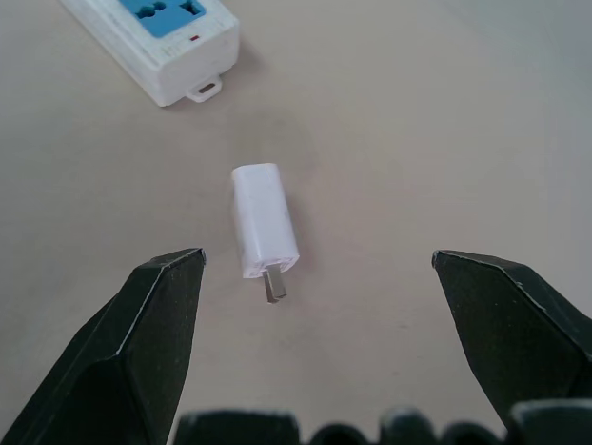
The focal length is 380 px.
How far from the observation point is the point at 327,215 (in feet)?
0.645

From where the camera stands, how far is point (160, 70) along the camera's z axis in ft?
0.580

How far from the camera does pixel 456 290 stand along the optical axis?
9.2cm

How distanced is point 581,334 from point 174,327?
2.88 inches

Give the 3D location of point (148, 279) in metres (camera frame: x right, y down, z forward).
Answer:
(-0.028, 0.011, 0.071)

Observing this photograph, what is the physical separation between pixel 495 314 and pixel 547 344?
0.042 ft

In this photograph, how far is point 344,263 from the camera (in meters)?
0.182

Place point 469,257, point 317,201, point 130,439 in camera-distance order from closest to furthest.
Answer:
point 130,439
point 469,257
point 317,201

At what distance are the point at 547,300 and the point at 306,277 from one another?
0.117 m

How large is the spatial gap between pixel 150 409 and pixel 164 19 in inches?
7.15

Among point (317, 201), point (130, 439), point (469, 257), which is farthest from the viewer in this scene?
point (317, 201)

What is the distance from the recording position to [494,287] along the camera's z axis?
0.076 m

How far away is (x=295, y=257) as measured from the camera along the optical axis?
0.164m

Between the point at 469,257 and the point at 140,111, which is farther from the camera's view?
the point at 140,111

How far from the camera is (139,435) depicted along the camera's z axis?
0.205 ft

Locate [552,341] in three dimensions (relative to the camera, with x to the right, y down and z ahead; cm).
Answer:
(4.2, 2.0, 6.2)

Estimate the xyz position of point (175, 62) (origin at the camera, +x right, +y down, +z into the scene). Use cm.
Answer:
(-5.8, -7.7, 18.0)

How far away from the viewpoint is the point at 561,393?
61 mm

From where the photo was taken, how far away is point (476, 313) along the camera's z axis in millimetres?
82

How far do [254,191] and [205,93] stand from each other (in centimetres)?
7.4

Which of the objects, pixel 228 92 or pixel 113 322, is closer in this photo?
pixel 113 322

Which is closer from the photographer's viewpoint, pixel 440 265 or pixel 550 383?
pixel 550 383

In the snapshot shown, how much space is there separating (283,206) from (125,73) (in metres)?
0.120
